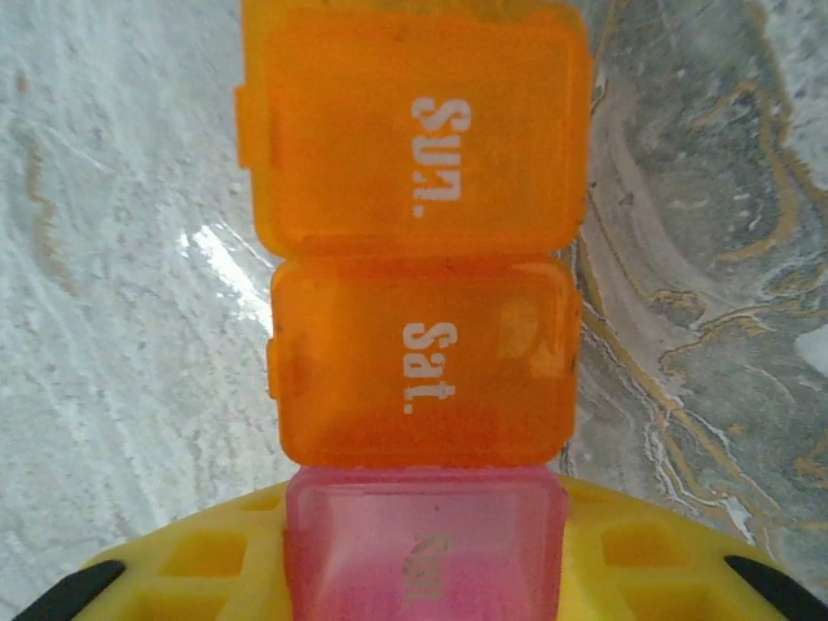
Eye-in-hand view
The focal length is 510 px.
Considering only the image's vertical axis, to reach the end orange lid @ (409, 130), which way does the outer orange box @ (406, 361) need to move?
up
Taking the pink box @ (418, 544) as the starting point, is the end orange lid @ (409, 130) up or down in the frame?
up
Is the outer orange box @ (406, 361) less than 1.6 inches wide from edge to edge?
yes
